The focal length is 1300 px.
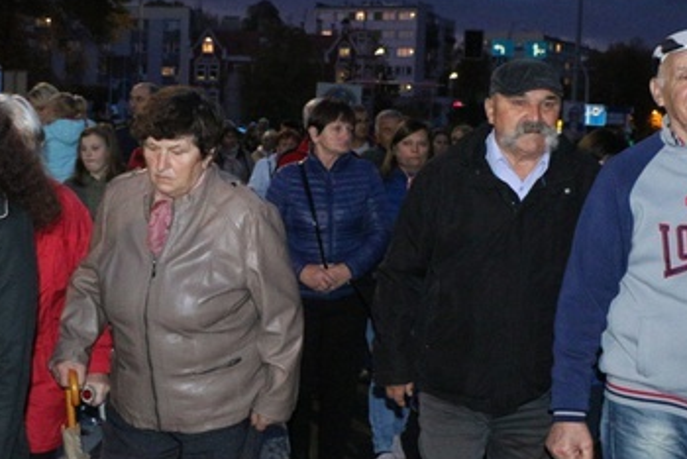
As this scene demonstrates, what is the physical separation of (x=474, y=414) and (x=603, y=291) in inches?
31.2

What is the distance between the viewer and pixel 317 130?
7.07 m

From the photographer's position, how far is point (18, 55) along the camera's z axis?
45.1 m

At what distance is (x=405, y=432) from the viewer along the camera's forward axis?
8.97 metres

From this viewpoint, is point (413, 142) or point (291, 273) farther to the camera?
point (413, 142)

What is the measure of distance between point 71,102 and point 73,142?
58cm

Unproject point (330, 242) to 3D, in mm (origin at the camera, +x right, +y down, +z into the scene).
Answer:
(-71, 70, 7089)

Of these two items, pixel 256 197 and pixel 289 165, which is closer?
pixel 256 197

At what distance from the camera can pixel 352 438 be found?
8701 millimetres

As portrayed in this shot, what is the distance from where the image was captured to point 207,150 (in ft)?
14.7

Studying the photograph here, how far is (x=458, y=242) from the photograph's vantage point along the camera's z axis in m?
4.71

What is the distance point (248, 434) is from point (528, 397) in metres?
1.01

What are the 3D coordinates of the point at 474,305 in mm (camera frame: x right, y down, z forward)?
(463, 270, 4649)

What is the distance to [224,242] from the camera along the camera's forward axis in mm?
4405

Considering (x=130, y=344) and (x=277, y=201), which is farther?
(x=277, y=201)

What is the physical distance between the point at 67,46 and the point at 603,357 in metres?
45.3

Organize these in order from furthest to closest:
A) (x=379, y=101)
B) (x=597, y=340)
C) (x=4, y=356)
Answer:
(x=379, y=101), (x=597, y=340), (x=4, y=356)

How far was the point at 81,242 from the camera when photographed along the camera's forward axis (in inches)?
186

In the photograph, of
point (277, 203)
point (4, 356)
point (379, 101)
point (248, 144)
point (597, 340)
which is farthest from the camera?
point (379, 101)

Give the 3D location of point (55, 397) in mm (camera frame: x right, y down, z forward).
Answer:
(-993, 580, 4436)

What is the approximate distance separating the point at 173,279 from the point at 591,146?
3.97 m

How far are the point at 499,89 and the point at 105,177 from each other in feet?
13.0

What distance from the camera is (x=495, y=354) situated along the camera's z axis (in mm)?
4587
